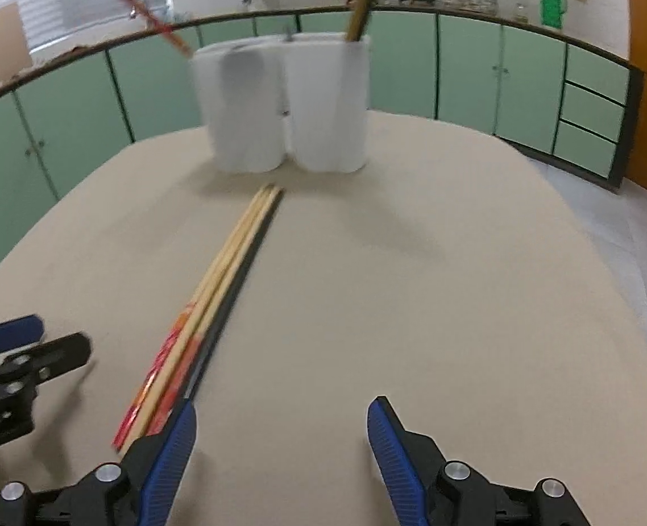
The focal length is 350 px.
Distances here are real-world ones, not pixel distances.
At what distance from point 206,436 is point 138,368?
0.177ft

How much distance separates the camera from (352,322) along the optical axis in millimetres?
164

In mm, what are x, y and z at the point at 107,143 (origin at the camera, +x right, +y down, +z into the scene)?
(-906, -559, 1240)

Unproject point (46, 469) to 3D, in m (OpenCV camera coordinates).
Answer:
(-0.123, 0.089, 0.098)

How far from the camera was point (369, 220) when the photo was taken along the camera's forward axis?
0.234 meters

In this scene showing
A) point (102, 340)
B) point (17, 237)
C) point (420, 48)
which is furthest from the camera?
point (420, 48)

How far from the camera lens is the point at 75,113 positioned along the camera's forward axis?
3.480ft

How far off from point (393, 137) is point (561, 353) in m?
0.280

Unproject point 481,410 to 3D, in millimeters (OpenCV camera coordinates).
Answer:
(67, 57, 123)

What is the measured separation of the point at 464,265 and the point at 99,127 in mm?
1532

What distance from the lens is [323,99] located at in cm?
25.5

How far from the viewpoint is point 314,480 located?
0.345 feet

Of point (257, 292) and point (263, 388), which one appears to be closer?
point (263, 388)

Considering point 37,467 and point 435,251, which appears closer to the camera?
point 37,467

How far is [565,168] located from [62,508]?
225.6 centimetres

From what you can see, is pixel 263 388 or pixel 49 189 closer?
pixel 263 388

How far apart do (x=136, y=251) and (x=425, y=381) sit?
0.206 m

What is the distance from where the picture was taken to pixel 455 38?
61.82 inches

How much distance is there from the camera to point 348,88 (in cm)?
24.5

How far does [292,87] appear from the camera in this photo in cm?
25.4

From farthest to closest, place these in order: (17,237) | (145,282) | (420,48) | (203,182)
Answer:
(420,48) > (17,237) > (203,182) > (145,282)

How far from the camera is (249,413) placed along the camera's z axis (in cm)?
12.8

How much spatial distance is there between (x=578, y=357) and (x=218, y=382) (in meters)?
0.178
